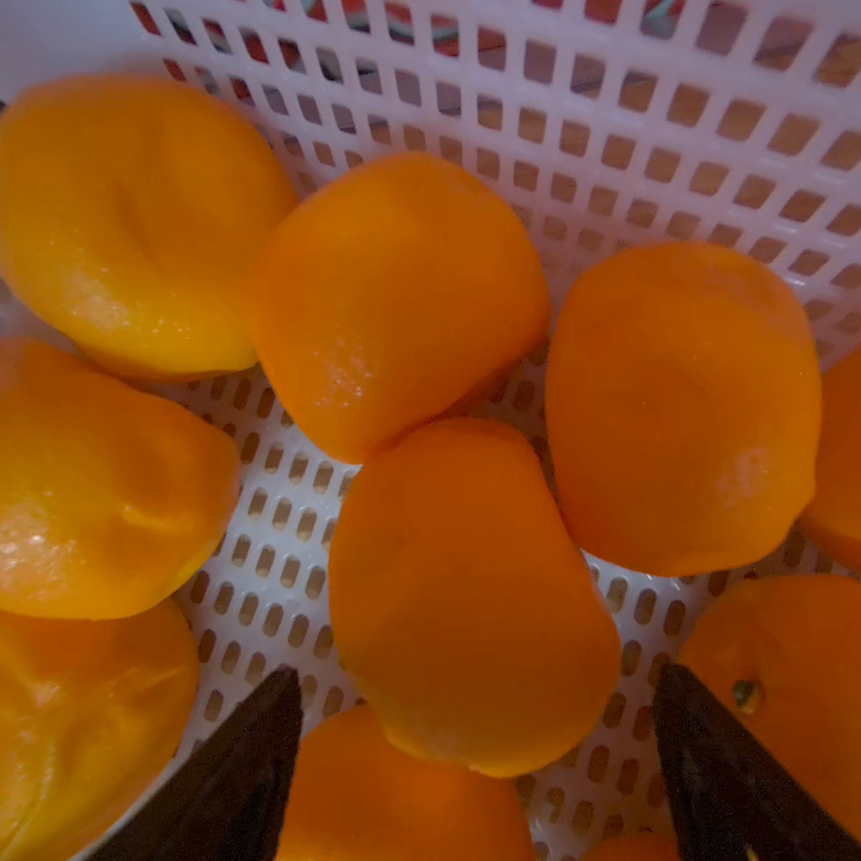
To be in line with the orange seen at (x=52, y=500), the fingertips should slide 96 millimeters to the left.
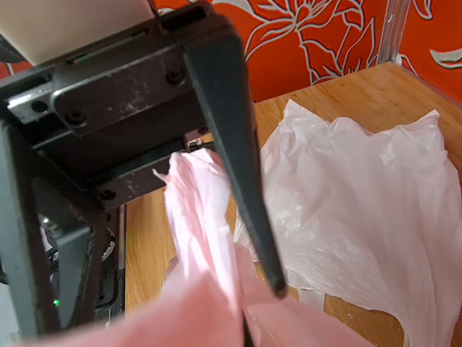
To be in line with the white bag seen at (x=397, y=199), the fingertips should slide 247 millimeters to the right.
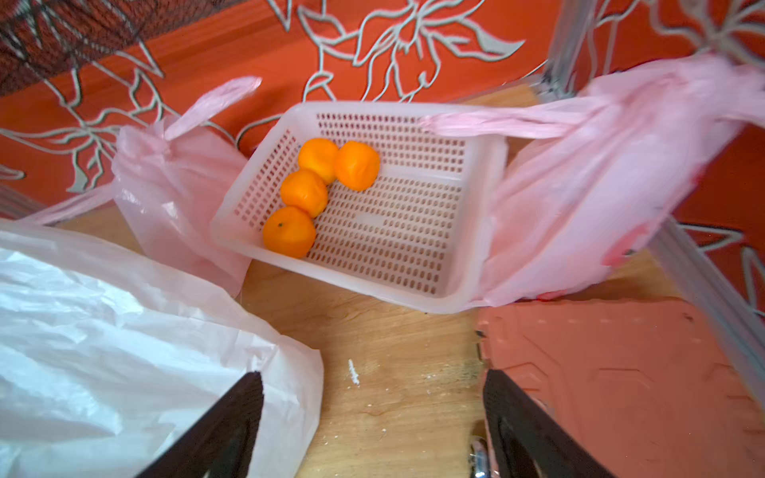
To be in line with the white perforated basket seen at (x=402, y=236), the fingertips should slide 38 millimeters to the right.
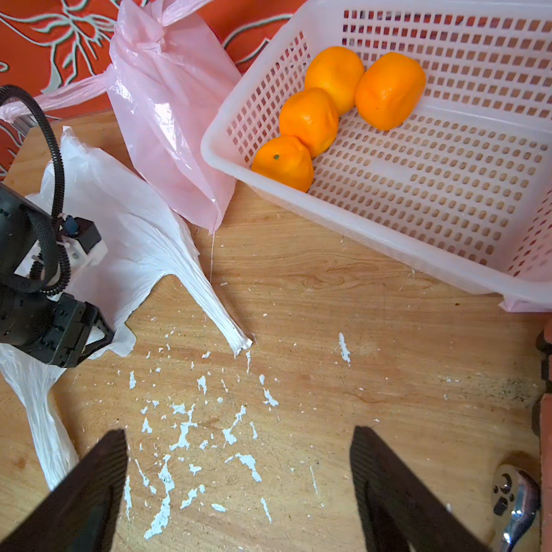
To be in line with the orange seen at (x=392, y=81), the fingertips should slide 165 millimeters to the right.
